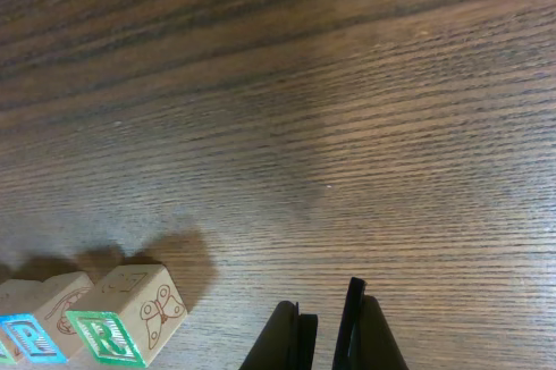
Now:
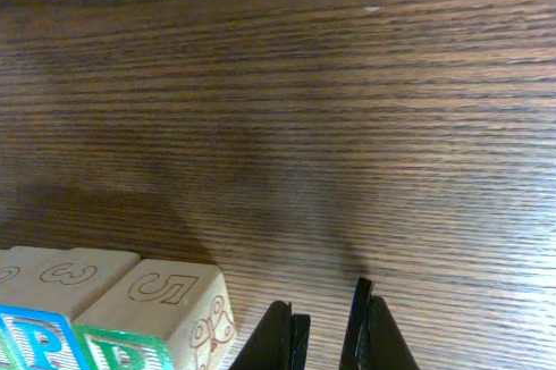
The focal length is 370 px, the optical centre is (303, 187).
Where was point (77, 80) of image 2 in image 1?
[5, 174]
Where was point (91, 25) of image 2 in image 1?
[2, 144]
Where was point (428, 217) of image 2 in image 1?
[194, 228]
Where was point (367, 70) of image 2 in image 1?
[132, 152]
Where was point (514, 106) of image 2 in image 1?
[203, 161]
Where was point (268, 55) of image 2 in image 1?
[87, 150]
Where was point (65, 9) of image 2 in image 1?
out of view
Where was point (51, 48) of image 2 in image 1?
out of view
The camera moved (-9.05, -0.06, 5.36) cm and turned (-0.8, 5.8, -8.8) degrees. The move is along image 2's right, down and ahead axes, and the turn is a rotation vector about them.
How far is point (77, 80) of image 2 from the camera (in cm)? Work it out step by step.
In image 1: (5, 174)
Lens distortion: small
Corrected for the turn = (5, 174) rotated by (0.8, -5.8, 8.8) degrees = (-56, 115)
Shift in x = -56 - 77 = -133 px
Pixels from centre = -56 - 303 = -359 px
Depth = (focal length * move right - pixels from centre * move ahead) / shift = (370 * (-9.05) - (-359) * 5.36) / (-133) = (-3348.5 - (-1924.24)) / (-133) = -1424.26 / (-133) = 10.7 cm
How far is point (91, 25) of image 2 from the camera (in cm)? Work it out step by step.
In image 1: (2, 144)
Lens distortion: small
Corrected for the turn = (2, 144) rotated by (0.8, -5.8, 8.8) degrees = (-55, 81)
Shift in x = -55 - 91 = -146 px
Pixels from centre = -55 - 303 = -358 px
Depth = (focal length * move right - pixels from centre * move ahead) / shift = (370 * (-9.05) - (-358) * 5.36) / (-146) = (-3348.5 - (-1918.88)) / (-146) = -1429.62 / (-146) = 9.8 cm
